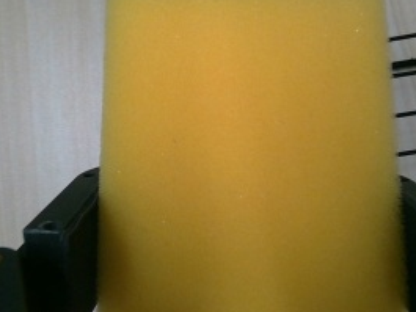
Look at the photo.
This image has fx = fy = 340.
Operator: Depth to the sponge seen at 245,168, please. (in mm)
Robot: 67
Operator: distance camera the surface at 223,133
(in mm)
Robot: 68
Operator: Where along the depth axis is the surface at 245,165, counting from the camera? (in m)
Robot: 0.067
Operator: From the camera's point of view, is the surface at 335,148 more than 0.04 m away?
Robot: Yes.
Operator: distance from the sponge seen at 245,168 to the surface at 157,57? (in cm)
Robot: 2.9
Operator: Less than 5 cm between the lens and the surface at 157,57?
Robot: No.
